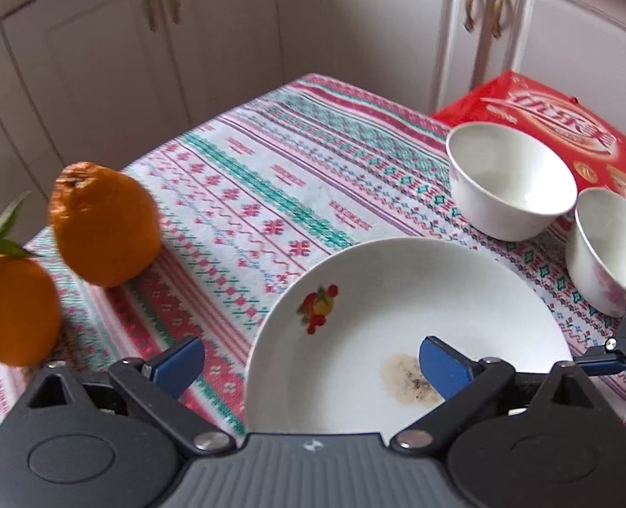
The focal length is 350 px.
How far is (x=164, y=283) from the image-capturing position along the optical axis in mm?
229

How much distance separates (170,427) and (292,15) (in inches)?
43.38

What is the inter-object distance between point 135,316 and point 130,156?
2.537 feet

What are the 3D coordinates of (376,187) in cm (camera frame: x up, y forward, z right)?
(5.5, 28.2, 5.3)

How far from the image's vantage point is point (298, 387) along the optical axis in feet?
0.567

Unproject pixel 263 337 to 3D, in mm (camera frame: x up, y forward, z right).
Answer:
(-42, 169, -25)

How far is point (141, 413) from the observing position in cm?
7.1

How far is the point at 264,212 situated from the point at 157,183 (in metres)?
0.115

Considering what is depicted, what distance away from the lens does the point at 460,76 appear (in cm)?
66.1

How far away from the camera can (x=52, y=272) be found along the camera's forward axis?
0.237 metres

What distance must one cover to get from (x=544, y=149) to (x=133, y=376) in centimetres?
31.5

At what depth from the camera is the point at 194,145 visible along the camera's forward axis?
33.2 cm

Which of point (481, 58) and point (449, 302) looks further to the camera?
point (481, 58)

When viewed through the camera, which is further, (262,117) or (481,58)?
(481,58)

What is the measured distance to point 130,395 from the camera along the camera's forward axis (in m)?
0.073

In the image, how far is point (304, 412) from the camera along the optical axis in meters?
0.168

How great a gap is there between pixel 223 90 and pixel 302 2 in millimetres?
359

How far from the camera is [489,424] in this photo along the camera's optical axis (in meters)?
0.060

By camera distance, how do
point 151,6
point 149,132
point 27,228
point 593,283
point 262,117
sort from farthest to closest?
point 149,132 > point 27,228 > point 151,6 > point 262,117 > point 593,283

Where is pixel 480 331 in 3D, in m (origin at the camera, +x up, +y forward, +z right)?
(-0.048, 0.194, 0.105)

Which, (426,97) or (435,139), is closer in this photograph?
(435,139)

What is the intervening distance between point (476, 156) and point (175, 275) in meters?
0.256

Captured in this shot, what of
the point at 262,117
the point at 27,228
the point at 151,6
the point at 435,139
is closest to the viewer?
the point at 435,139
